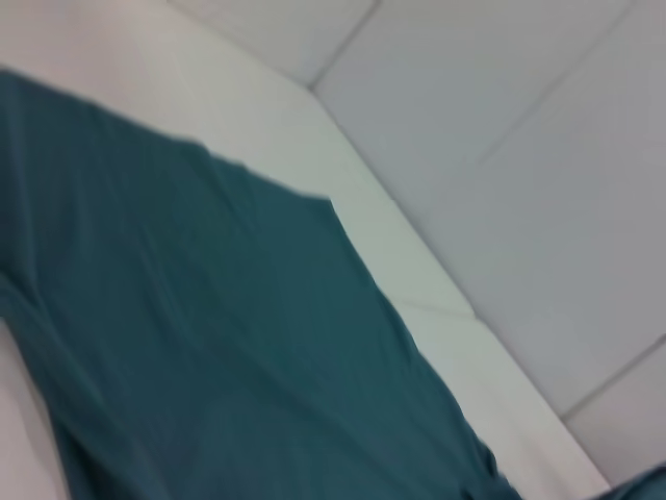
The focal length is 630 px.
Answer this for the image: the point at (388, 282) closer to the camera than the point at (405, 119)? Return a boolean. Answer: True
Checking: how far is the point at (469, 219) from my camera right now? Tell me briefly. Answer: Maybe 41.5 inches.
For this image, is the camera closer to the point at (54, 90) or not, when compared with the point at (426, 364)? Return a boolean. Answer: True
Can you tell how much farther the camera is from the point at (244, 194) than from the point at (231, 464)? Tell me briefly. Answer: The gap is 12.1 inches.
